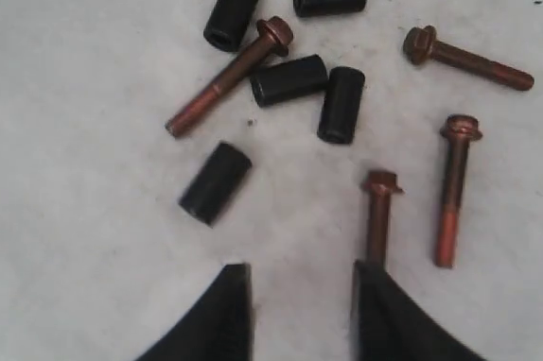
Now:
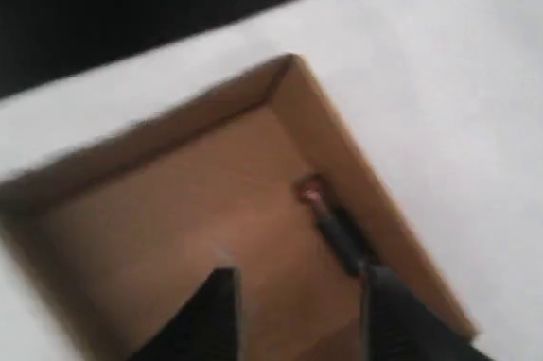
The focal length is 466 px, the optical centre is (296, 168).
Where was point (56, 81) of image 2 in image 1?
out of view
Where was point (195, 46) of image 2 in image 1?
out of view
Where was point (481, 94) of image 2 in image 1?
out of view
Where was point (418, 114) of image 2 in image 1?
out of view
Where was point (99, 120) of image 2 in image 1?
out of view
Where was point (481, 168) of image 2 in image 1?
out of view
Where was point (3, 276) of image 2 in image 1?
out of view
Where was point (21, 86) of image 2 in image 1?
out of view
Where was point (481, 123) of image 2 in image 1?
out of view
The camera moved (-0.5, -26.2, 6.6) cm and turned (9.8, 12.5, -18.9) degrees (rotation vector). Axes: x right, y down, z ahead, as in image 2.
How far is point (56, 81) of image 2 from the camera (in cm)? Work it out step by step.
Match in image 1: out of view, so can't triangulate
Depth by eye ≈ 19.3 cm
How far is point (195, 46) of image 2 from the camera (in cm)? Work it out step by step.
Match in image 1: out of view, so can't triangulate
Depth by eye ≈ 21.9 cm
